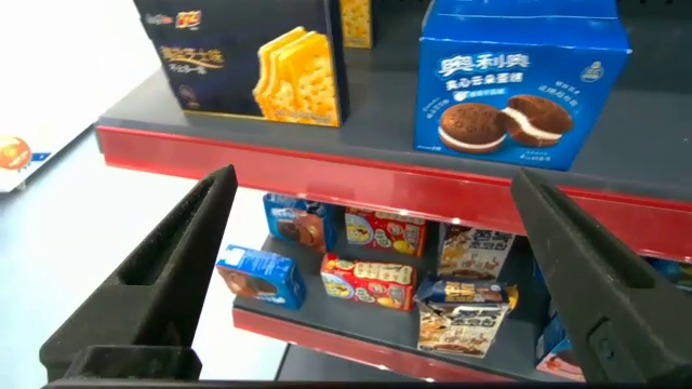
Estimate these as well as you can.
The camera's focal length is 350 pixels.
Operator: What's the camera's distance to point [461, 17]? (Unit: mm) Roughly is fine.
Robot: roughly 246 mm
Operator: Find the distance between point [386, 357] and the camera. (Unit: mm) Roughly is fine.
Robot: roughly 591 mm
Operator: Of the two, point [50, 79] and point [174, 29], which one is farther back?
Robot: point [50, 79]
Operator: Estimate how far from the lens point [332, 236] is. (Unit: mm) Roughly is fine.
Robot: roughly 702 mm
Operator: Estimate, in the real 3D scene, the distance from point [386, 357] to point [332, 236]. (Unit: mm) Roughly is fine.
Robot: roughly 241 mm
